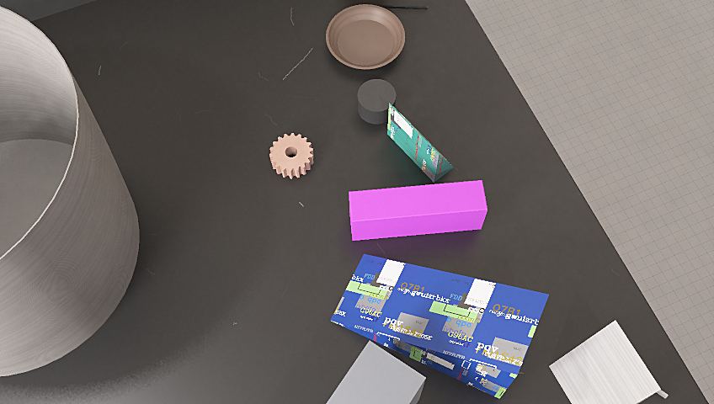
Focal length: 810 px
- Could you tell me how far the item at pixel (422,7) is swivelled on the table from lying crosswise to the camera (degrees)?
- 3°
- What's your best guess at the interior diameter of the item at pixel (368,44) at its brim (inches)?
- 2.9 inches
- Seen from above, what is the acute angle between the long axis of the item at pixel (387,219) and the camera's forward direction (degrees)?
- 85°
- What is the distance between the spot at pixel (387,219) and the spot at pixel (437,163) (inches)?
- 2.8 inches
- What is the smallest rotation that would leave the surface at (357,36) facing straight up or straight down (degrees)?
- 0°
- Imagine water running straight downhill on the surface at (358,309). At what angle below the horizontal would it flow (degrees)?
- 29°
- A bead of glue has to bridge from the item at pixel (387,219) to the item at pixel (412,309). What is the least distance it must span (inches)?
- 0.5 inches
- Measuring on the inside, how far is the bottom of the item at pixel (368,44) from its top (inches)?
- 0.4 inches
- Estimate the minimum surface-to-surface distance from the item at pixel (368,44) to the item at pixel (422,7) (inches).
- 0.4 inches
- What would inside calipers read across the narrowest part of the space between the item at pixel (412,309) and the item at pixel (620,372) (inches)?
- 1.1 inches
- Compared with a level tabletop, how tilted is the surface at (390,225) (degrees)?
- 90°
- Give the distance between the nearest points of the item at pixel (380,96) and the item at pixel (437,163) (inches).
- 0.4 inches
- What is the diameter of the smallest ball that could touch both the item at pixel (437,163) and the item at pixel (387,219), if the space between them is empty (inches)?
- 0.9 inches
